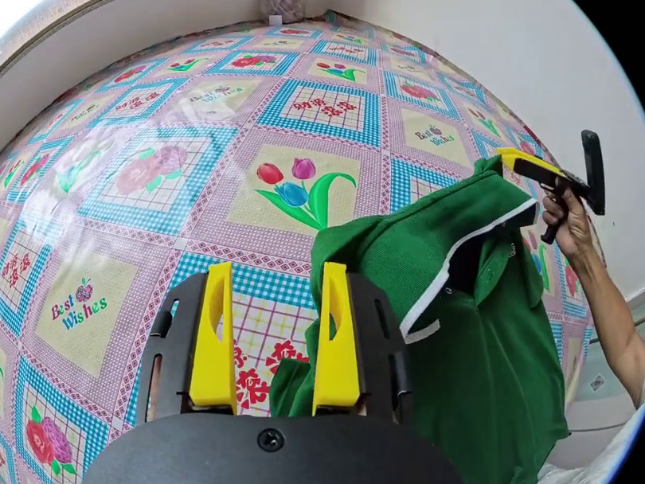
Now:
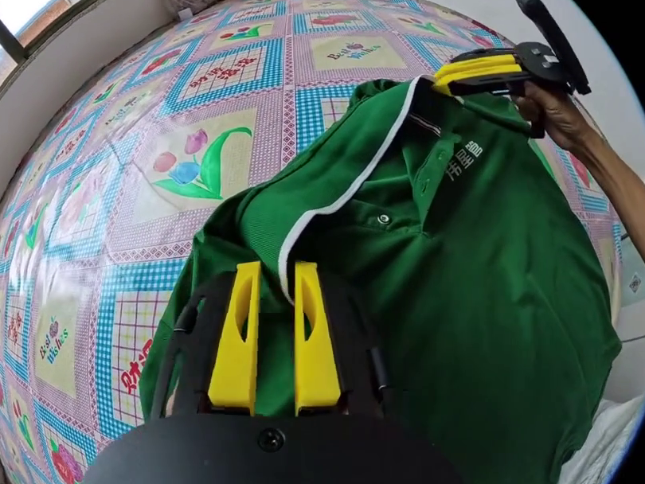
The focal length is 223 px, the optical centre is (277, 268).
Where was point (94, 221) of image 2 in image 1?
[171, 198]
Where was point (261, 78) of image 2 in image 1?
[362, 131]
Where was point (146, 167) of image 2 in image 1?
[248, 170]
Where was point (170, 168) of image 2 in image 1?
[276, 183]
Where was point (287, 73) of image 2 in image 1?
[384, 137]
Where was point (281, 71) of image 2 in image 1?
[379, 131]
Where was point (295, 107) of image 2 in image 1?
[390, 175]
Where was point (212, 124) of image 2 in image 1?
[319, 158]
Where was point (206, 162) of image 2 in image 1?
[314, 194]
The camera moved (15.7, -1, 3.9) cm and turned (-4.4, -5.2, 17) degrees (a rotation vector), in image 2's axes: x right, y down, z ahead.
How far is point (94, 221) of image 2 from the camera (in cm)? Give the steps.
In image 1: (171, 198)
Lens distortion: too large to triangulate
Depth by eye ~ 32.8 cm
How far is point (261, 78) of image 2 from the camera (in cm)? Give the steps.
In image 1: (362, 131)
Lens distortion: too large to triangulate
Depth by eye ~ 34.7 cm
